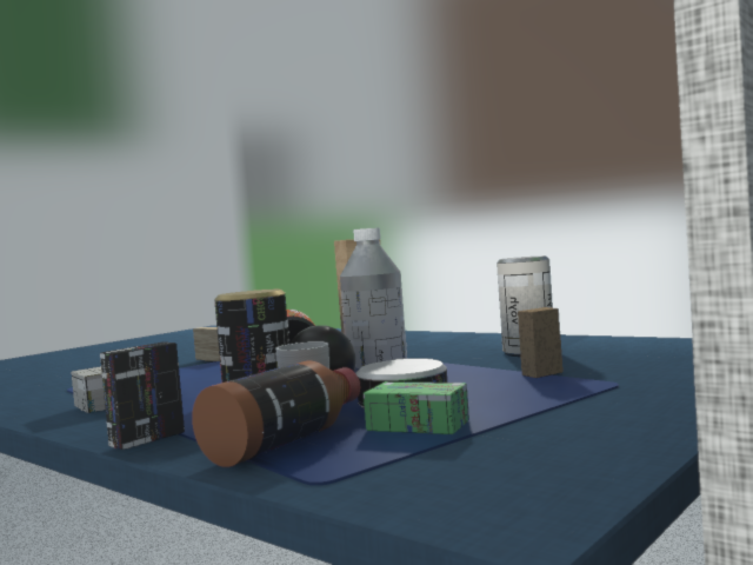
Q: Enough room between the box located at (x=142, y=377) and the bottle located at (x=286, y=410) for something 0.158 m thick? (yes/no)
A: no
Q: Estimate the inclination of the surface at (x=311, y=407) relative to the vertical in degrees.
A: roughly 0 deg
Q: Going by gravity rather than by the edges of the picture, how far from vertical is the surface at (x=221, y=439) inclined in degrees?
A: roughly 0 deg
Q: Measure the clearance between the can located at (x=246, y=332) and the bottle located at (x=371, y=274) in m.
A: roughly 0.069 m
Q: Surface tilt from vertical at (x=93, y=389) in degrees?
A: roughly 0 deg
